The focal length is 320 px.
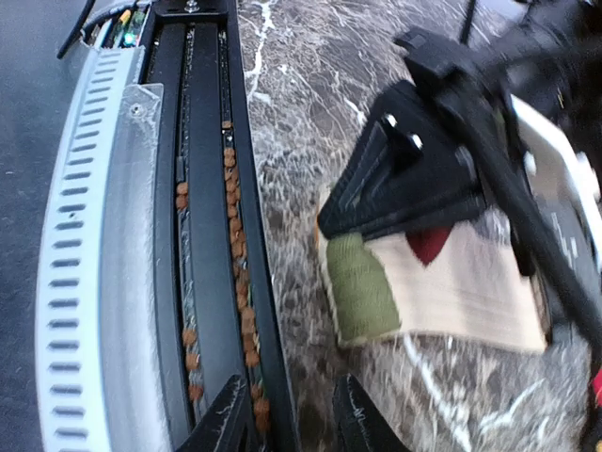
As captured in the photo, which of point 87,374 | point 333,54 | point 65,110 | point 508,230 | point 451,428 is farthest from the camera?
point 333,54

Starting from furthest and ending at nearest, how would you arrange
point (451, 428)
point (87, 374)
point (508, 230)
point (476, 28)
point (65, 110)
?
point (476, 28) > point (508, 230) > point (65, 110) > point (451, 428) > point (87, 374)

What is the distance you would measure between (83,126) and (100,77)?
0.168ft

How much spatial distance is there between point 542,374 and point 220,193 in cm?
25.5

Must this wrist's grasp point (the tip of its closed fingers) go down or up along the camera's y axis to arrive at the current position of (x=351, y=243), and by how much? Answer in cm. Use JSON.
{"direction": "up", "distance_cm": 4.4}

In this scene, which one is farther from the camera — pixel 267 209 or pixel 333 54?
pixel 333 54

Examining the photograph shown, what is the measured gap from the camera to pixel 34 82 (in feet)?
0.61

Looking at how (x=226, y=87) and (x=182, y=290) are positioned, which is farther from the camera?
(x=226, y=87)

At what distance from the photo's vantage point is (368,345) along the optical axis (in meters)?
0.16

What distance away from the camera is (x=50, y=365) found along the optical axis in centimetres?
11.6

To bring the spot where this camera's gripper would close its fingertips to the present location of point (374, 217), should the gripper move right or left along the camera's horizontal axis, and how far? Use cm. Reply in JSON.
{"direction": "right", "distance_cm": 3.7}

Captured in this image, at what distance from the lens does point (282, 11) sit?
28.3cm

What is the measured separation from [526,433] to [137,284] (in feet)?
0.85

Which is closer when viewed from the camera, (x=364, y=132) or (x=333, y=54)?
(x=364, y=132)

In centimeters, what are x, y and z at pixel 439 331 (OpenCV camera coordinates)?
(8.6, 6.2, 16.8)

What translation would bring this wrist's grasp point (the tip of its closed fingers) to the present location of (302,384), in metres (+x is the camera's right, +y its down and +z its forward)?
(0.004, 0.025, 0.050)

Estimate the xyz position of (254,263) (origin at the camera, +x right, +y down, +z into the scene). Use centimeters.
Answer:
(-2.0, 1.9, 16.6)

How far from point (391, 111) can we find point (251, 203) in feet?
0.30

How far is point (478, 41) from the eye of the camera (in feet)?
1.21

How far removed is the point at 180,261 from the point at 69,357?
0.08 m

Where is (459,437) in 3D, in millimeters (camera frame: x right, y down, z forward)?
(97, 122, 142)

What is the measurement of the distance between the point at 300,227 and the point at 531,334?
18.5 cm

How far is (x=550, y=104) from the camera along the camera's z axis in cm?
11.6

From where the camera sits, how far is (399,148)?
155 millimetres

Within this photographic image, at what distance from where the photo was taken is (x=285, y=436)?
13.1cm

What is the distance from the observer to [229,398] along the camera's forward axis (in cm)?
7.7

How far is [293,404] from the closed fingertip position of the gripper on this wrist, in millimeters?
56
